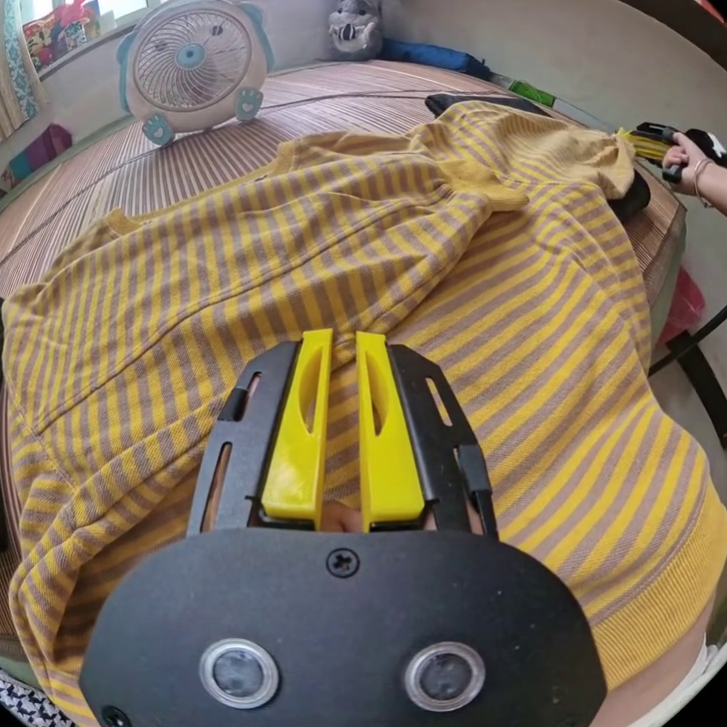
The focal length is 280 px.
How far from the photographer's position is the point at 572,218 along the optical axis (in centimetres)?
19.0

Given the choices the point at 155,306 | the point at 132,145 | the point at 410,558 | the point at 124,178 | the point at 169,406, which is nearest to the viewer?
the point at 410,558

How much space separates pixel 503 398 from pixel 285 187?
23.6 cm

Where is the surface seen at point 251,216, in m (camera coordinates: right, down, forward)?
(-0.093, -0.123, 0.203)

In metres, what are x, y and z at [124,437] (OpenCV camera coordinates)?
(-0.135, 0.044, 0.121)

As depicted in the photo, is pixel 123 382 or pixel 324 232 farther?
pixel 324 232

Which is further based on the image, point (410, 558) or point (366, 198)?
point (366, 198)

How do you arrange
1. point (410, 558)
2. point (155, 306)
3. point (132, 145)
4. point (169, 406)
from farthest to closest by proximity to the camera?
1. point (132, 145)
2. point (155, 306)
3. point (169, 406)
4. point (410, 558)

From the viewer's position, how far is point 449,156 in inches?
10.83

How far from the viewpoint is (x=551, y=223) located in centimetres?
19.2

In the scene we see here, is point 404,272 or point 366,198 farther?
point 366,198

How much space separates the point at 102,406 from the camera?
131 millimetres

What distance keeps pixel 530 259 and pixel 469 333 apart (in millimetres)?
95

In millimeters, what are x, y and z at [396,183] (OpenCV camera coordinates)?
(32, -160, 219)

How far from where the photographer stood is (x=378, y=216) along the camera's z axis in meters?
0.202

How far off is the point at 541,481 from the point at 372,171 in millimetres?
263

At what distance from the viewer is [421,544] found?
5.2 centimetres

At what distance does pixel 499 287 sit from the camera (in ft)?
0.628

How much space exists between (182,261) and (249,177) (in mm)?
139

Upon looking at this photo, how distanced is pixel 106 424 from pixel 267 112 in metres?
0.580

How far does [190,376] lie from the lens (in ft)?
0.492

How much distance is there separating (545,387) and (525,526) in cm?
8.2

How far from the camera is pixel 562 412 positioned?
143 mm
